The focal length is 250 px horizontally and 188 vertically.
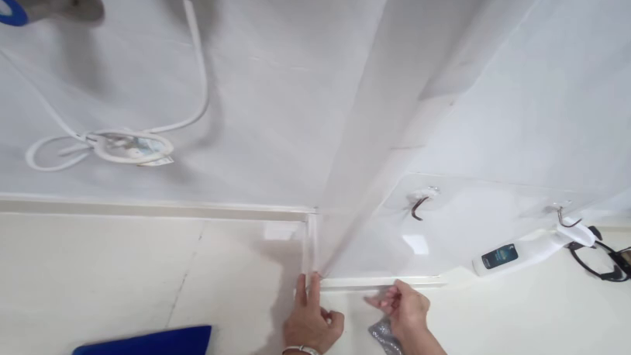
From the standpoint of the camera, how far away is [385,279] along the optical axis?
433 millimetres

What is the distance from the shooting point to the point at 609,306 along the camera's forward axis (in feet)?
1.53

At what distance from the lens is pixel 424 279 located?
0.45m

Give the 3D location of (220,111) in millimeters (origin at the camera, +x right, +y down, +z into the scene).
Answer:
(-112, -104, 361)

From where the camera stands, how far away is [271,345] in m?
0.38

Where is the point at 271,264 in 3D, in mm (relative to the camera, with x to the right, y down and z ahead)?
(-84, 225, 497)

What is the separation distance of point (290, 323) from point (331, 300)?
9.8cm

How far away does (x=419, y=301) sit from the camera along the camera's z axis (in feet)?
1.20

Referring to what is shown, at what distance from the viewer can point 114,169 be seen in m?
0.46

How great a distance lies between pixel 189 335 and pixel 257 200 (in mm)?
297

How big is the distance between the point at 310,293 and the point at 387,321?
0.16 meters

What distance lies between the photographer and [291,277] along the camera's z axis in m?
0.47

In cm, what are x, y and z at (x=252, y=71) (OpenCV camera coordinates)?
(-6.4, -14.9, 31.7)

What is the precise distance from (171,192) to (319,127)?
0.31 m

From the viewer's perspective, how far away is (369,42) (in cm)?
29.5

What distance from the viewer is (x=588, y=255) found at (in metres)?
0.61
